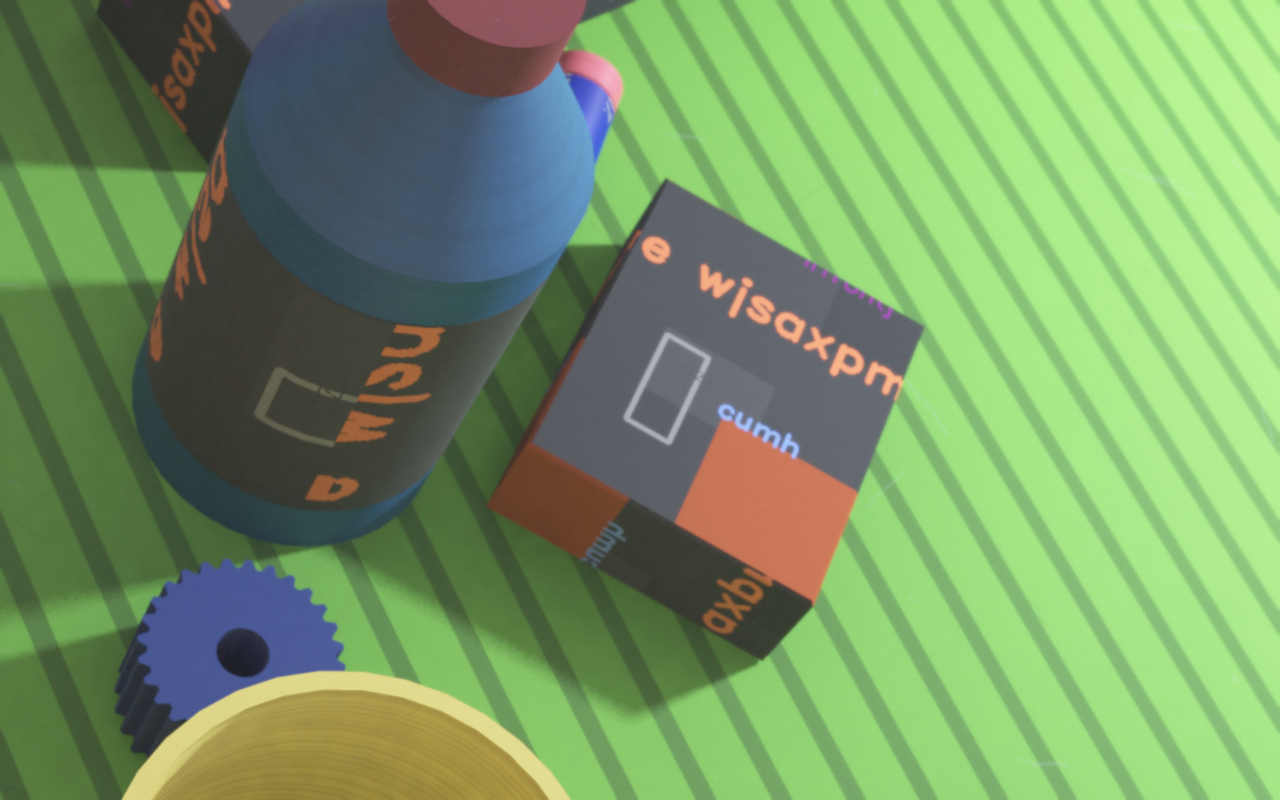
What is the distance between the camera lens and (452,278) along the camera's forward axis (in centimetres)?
41.7

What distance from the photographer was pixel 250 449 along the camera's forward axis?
46.5 centimetres

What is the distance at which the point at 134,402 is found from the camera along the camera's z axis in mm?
493

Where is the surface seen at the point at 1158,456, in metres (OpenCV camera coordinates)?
(0.123, 0.013, 0.589)

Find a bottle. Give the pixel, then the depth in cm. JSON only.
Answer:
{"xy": [360, 258], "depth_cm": 41.3}

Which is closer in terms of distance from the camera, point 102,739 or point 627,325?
point 102,739

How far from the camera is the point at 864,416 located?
0.527 meters

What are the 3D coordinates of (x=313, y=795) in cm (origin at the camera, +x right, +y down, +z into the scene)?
(-5.3, 6.5, 40.6)

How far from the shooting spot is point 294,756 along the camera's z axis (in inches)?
15.44

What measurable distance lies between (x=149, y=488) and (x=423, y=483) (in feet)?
0.180

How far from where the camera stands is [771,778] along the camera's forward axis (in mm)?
504

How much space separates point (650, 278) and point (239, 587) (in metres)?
0.118

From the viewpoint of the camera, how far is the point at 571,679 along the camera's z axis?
19.64 inches

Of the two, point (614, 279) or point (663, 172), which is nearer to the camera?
point (614, 279)

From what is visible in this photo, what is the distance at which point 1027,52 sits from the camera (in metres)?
0.647

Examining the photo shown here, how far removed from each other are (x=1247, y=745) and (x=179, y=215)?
10.31 inches

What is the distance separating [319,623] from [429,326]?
0.067 meters

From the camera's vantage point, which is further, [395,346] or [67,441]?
[67,441]
